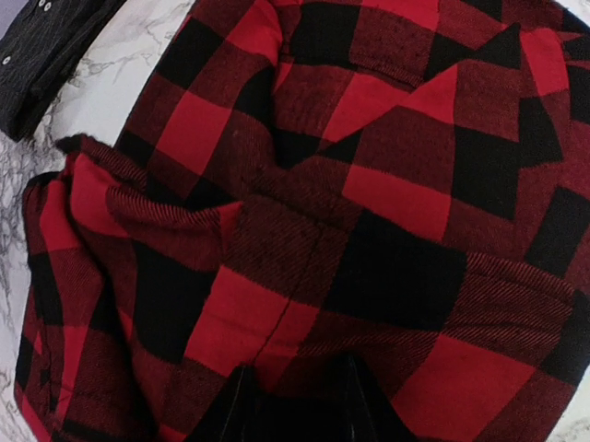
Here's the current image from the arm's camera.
[request] Facing the same way as the lens, would the cloth near x=43, y=45 be off to your left or right?
1. left 2. right
[reply] 1
[request] Which half of the photo would a careless crop have to discard to lose the part of the cloth near x=43, y=45, left or right?
1. left 2. right
[reply] 1
